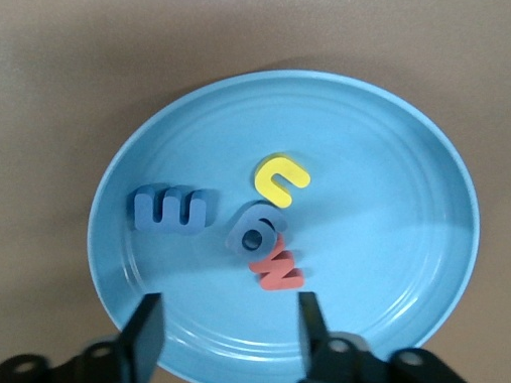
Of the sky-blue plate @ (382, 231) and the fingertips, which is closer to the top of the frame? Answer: the sky-blue plate @ (382, 231)
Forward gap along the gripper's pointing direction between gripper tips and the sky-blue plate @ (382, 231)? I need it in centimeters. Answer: 5.3 cm
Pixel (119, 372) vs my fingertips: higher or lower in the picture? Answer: lower
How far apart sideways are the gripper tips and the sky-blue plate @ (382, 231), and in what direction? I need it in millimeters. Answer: 81 mm right
